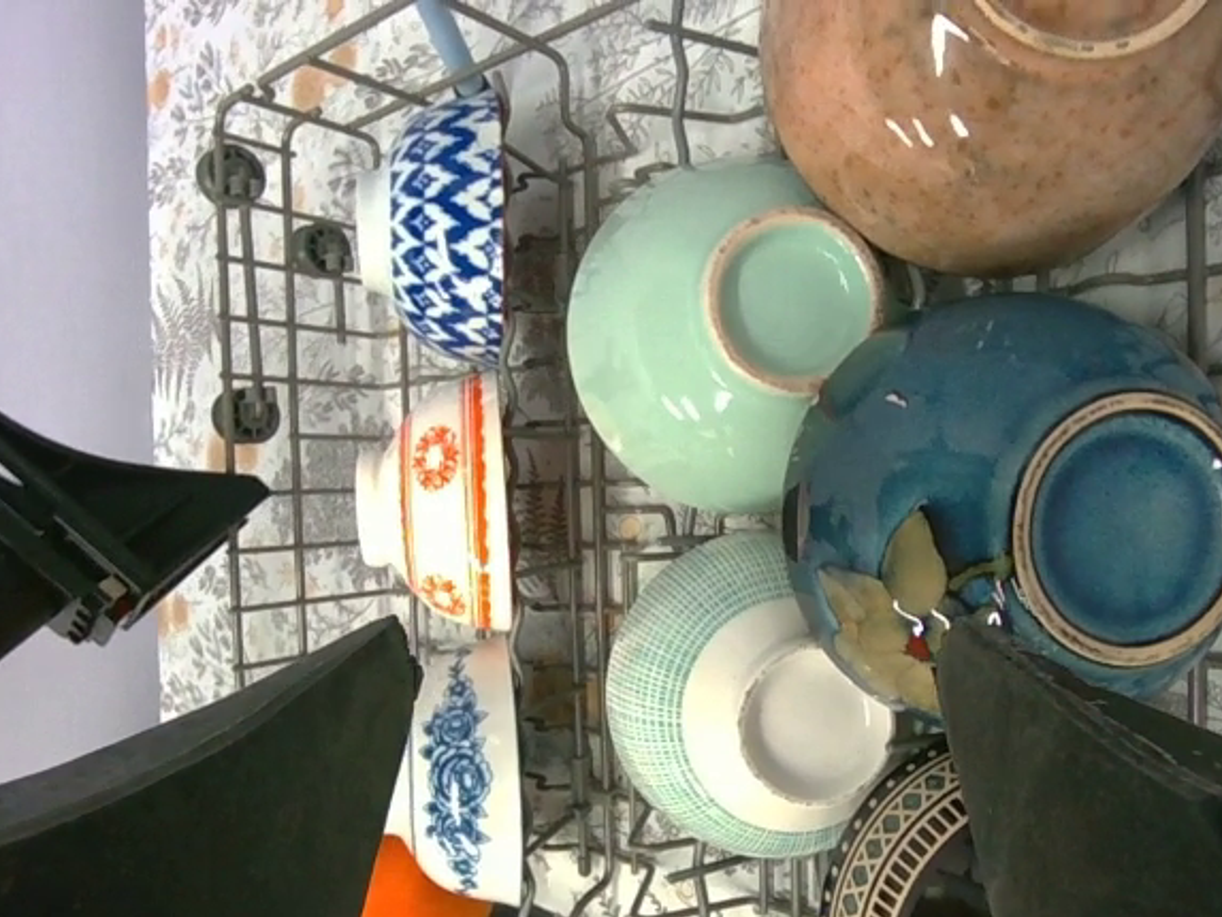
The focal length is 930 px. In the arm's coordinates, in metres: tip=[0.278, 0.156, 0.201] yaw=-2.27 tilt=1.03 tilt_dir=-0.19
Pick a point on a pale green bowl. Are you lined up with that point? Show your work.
Pale green bowl: at (728, 278)
Where the gripper would land if it went straight down: (906, 592)
Error right in the picture ≈ -0.060 m
Error up in the picture ≈ 0.083 m
Picture right, in the arm's axes = (cos(yaw), sin(yaw)) = (cos(-2.27), sin(-2.27)) = (-0.644, -0.765)
Picture up, in the arm's axes = (-sin(yaw), cos(yaw)) = (0.765, -0.644)
Move = error right × picture right + error up × picture up = -0.060 × (-0.644, -0.765) + 0.083 × (0.765, -0.644) = (0.102, -0.008) m
New position = tip + move = (0.278, 0.156) + (0.102, -0.008) = (0.380, 0.148) m
Length of the move = √(0.102² + (-0.008)²) = 0.102 m
Lined up (within 0.02 m)? 0.102 ≥ 0.02, so no
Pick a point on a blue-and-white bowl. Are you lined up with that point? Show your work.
Blue-and-white bowl: at (433, 197)
Where the gripper would land if it went straight down: (906, 592)
Error right in the picture ≈ -0.200 m
Error up in the picture ≈ 0.136 m
Picture right, in the arm's axes = (cos(yaw), sin(yaw)) = (cos(-2.27), sin(-2.27)) = (-0.644, -0.765)
Picture up, in the arm's axes = (-sin(yaw), cos(yaw)) = (0.765, -0.644)
Move = error right × picture right + error up × picture up = -0.200 × (-0.644, -0.765) + 0.136 × (0.765, -0.644) = (0.233, 0.065) m
New position = tip + move = (0.278, 0.156) + (0.233, 0.065) = (0.511, 0.221) m
Length of the move = √(0.233² + 0.065²) = 0.242 m
Lined up (within 0.02 m)? 0.242 ≥ 0.02, so no
